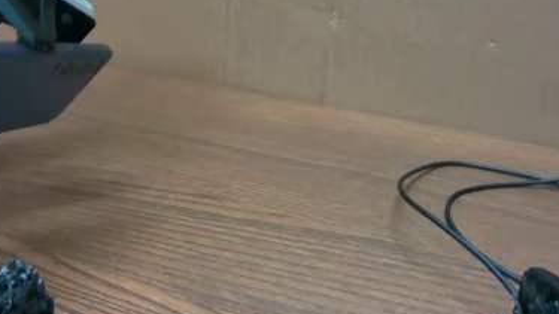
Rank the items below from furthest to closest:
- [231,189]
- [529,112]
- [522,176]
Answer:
[529,112] > [522,176] > [231,189]

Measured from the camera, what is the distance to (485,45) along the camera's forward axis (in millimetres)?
557

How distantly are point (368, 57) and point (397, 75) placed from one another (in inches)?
1.68

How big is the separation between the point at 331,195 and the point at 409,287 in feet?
0.413

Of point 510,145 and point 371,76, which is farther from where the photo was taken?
point 371,76

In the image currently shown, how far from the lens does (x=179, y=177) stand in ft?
1.570

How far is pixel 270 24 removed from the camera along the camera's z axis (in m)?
0.638

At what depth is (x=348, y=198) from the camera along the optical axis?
461 mm

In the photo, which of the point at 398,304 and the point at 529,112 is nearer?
the point at 398,304

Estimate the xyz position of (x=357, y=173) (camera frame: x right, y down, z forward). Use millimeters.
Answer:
(80, 16, 503)

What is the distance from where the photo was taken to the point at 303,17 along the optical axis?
618mm

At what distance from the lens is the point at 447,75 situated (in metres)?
0.587

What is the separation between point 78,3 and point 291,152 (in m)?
0.268

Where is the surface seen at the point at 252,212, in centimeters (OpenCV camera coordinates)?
(-2.4, 4.8, 43.6)

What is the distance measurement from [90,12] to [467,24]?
41.7cm

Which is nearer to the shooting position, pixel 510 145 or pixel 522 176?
pixel 522 176

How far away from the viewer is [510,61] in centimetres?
55.5

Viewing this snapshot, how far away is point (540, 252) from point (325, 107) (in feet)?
1.056

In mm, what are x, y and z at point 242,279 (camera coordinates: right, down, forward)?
(-27, 89, 364)

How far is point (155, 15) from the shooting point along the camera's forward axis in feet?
2.270

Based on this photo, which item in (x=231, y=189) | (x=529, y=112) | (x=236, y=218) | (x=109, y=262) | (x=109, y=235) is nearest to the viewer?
(x=109, y=262)

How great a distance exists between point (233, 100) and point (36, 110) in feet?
1.188

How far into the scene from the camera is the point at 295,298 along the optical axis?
0.351 meters
